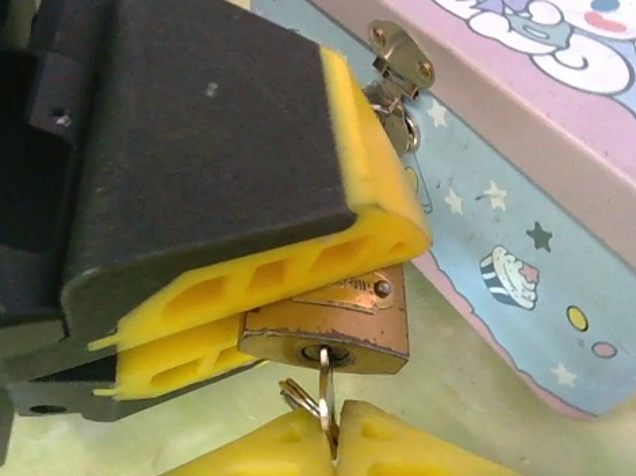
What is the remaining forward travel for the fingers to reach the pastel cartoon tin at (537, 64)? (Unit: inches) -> approximately 1.8 in
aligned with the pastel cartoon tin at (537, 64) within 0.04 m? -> no
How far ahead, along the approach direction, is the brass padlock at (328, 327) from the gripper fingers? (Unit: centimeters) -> approximately 0.6 cm
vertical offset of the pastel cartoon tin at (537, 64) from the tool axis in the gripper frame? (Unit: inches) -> up by 2.2 in
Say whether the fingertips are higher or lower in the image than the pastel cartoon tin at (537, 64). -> lower
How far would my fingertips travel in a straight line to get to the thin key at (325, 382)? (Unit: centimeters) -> approximately 1.0 cm
